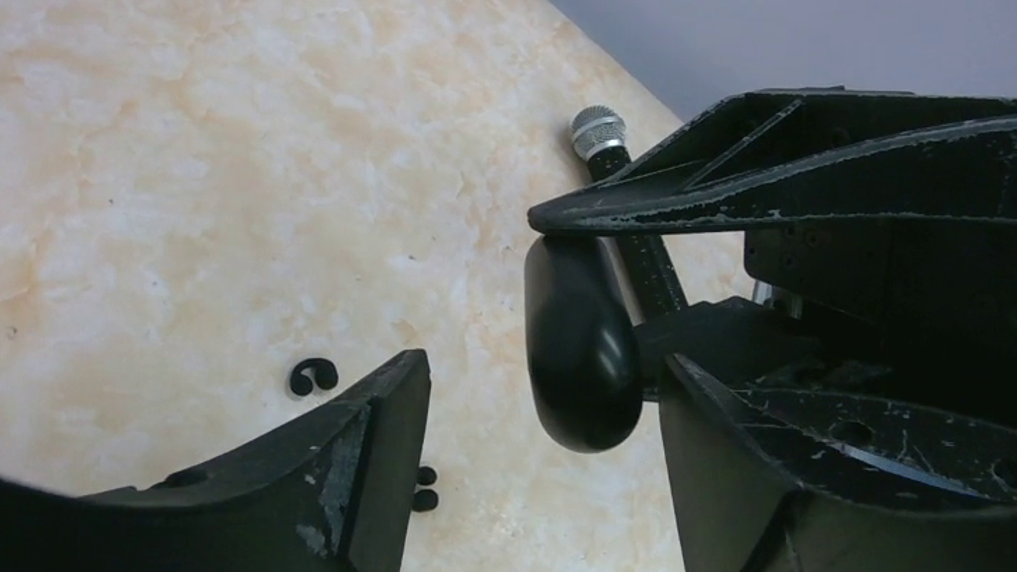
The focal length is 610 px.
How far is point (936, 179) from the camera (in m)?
0.12
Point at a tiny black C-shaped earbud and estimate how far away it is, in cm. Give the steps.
Location: (321, 367)
Endpoints: (288, 381), (335, 369)
Span in the image = √((335 − 288)² + (381 − 369)²) = 49 px
True span ≈ 2.7 cm
Depth = focal length × true span ÷ span in the image = 610 × 2.7 ÷ 49 = 33.6 cm
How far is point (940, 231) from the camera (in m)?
0.14
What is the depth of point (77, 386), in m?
0.30
